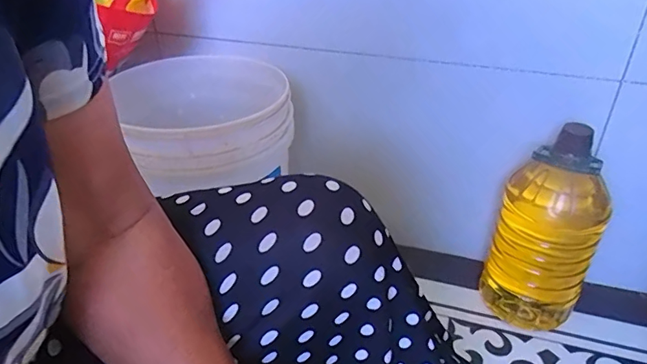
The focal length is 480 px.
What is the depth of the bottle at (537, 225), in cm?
79.6
